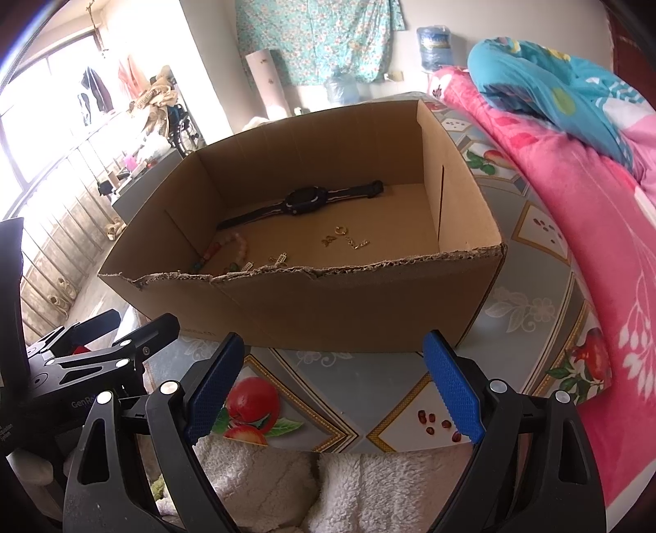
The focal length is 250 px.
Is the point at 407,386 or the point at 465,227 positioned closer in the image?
the point at 465,227

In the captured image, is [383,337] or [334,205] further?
[334,205]

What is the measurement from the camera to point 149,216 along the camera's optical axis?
0.716 feet

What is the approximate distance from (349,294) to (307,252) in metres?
0.154

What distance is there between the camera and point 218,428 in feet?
0.549

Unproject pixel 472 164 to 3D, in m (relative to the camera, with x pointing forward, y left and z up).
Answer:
(0.282, -0.184, 0.142)

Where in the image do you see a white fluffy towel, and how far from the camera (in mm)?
[287,484], 137 mm

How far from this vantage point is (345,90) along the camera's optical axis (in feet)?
5.311

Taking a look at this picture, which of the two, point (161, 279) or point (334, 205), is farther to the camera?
point (334, 205)

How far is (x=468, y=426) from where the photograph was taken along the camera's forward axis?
0.061 meters

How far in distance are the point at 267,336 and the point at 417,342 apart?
0.107 m

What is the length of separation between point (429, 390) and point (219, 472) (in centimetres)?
18.9

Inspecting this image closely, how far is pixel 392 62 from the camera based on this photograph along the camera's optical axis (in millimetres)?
1473

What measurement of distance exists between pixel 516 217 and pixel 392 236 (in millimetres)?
136

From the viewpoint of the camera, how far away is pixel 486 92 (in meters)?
0.326

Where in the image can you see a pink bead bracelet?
(234, 246)

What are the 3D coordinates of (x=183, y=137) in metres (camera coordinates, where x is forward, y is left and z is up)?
(1.672, 1.322, 1.153)

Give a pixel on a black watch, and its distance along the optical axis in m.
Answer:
(306, 202), 0.296 m

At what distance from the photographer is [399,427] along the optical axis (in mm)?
143

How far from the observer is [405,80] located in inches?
62.41
